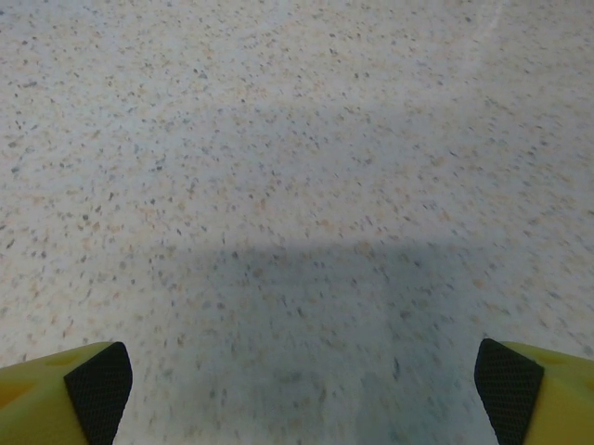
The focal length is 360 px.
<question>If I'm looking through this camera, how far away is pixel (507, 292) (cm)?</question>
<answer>Approx. 17.0cm</answer>
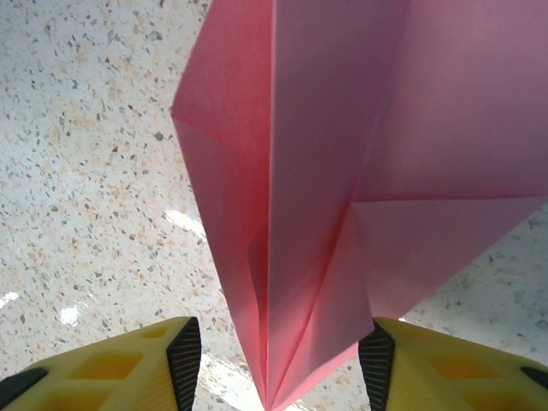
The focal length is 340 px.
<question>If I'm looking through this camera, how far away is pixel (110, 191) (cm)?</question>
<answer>Approx. 14.6cm</answer>
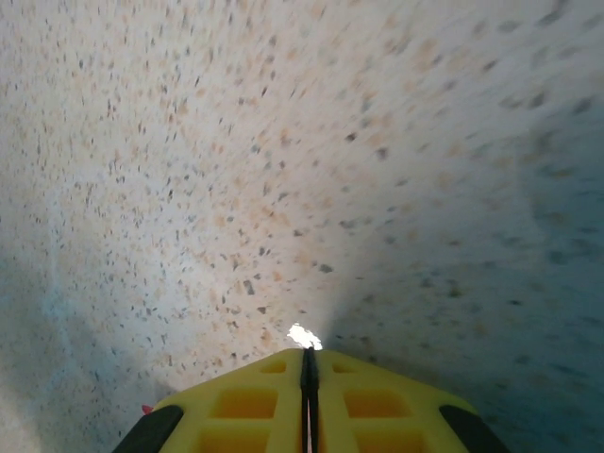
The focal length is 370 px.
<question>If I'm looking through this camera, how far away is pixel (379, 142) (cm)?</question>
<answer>Approx. 8.0cm</answer>
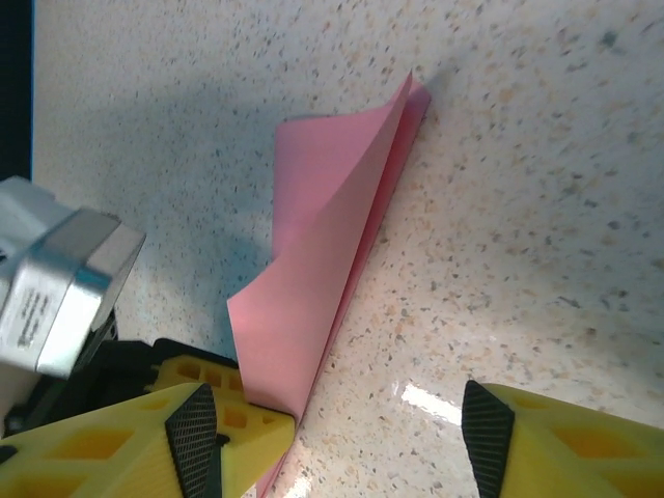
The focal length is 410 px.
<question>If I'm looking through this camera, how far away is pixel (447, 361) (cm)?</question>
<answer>Approx. 13.6cm</answer>
